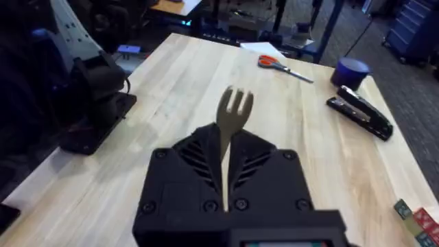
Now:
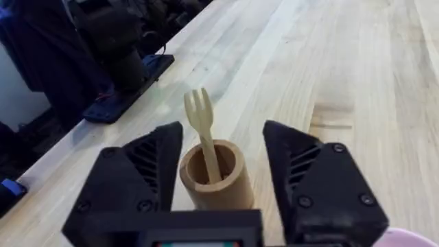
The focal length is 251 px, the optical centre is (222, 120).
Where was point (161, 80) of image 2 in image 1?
[128, 119]
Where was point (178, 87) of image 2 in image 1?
[145, 127]
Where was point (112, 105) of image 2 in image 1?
[88, 138]
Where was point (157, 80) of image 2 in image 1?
[124, 118]
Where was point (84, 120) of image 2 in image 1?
[58, 149]
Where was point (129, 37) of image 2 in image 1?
[118, 89]
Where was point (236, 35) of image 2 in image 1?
[187, 86]
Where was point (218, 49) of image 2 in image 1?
[174, 96]
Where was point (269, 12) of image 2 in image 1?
[211, 69]
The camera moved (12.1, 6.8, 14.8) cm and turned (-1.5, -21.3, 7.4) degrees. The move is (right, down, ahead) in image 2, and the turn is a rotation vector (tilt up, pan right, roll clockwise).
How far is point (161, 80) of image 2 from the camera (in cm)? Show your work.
Same point in image 1: (128, 119)
Lens distortion: small
With the camera's turn undone = (128, 119) rotated by (1.5, 21.3, -7.4) degrees = (225, 118)
Disparity in x = 225 - 161 = 64 px
Pixels from centre = 225 - 222 = 3 px
Depth = (focal length * move right - pixels from centre * move ahead) / disparity = (251 * 12.1 - 3 * 14.8) / 64 = (3037.1 - 44.4) / 64 = 2992.7 / 64 = 46.8 cm
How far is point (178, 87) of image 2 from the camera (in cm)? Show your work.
Same point in image 1: (145, 127)
Lens distortion: small
With the camera's turn undone = (145, 127) rotated by (1.5, 21.3, -7.4) degrees = (241, 124)
Disparity in x = 241 - 178 = 63 px
Pixels from centre = 241 - 222 = 19 px
Depth = (focal length * move right - pixels from centre * move ahead) / disparity = (251 * 12.1 - 19 * 14.8) / 63 = (3037.1 - 281.2) / 63 = 2755.9 / 63 = 43.7 cm
